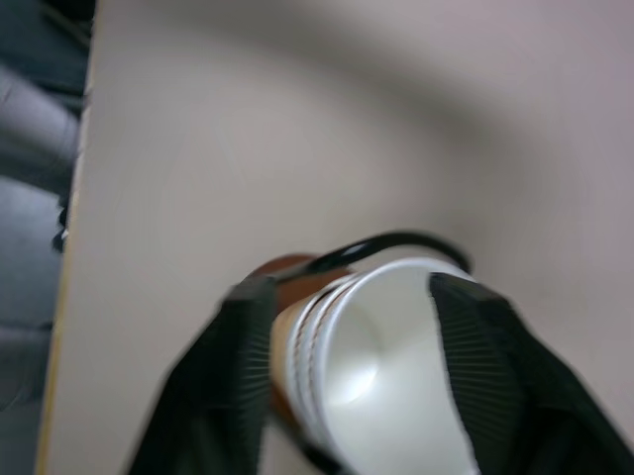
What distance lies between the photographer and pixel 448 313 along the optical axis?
8.9cm

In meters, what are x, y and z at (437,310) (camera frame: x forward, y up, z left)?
(0.098, -0.018, -0.031)

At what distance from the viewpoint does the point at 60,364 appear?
21.2 centimetres

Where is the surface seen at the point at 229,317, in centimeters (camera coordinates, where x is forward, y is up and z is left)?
(7.6, -1.5, 1.6)

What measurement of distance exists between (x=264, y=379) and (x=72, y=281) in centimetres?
18.7

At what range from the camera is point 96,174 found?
0.760 feet

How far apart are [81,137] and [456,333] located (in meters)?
0.24

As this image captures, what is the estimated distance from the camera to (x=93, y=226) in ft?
0.74

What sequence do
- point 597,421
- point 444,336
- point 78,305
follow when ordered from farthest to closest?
point 78,305 → point 444,336 → point 597,421

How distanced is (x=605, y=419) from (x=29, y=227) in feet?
3.44

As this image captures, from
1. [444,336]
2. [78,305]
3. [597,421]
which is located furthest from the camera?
[78,305]

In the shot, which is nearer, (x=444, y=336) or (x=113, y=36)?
(x=444, y=336)

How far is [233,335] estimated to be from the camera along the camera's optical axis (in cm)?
7.1

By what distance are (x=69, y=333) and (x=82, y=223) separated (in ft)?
0.21

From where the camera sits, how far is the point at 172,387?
0.214ft

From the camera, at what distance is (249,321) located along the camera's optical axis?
0.246 feet

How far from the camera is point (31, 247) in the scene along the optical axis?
0.86 meters

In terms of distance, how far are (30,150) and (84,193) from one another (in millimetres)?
269

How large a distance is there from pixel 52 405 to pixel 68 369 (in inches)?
0.77

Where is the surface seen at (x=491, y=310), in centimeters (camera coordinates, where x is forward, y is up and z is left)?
(7.6, -1.4, -3.5)

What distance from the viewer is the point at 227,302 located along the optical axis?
8.0 cm
